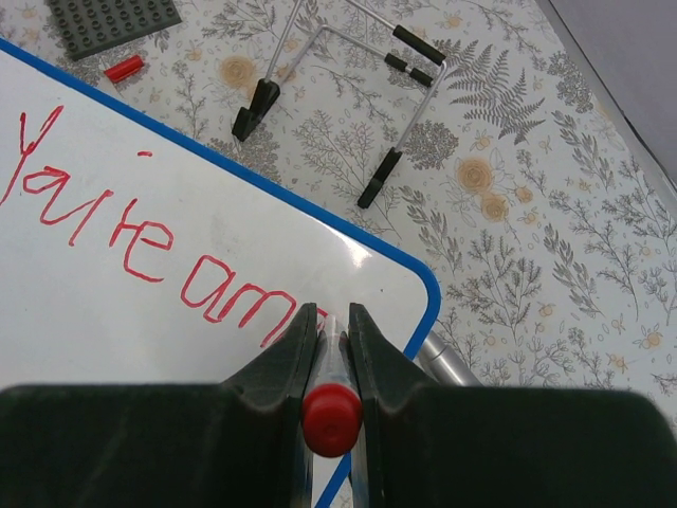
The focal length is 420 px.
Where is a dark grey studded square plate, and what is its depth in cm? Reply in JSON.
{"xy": [111, 19], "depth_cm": 46.0}
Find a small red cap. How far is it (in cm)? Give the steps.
Location: (125, 69)
Edge pixels: (108, 77), (142, 60)
Size in pixels = sqrt((142 - 108)^2 + (77 - 60)^2) = 38 px
True size: about 4.1 cm
Depth = focal length * true size / size in pixels = 420 * 4.1 / 38 = 45.3 cm
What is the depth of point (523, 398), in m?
0.03
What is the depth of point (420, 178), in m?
0.45
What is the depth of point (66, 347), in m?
0.22
